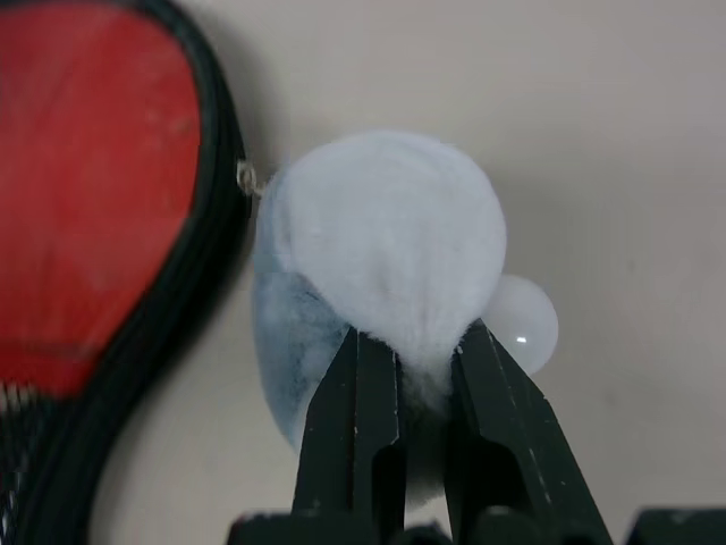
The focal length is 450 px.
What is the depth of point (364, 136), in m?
0.094
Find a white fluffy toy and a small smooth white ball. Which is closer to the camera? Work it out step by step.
White fluffy toy: at (381, 241), depth ≈ 7.8 cm
Small smooth white ball: at (520, 317), depth ≈ 10.5 cm
Comparison: 7.8 < 10.5
Closer to the camera: white fluffy toy
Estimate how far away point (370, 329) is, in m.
0.074
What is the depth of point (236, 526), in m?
0.052
